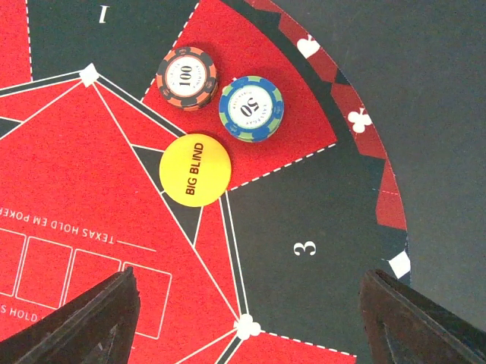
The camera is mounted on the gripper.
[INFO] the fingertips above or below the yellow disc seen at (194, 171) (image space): below
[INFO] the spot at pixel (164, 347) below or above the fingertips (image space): below
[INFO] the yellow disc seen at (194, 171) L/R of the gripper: left
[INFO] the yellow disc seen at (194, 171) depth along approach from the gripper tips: 107 mm
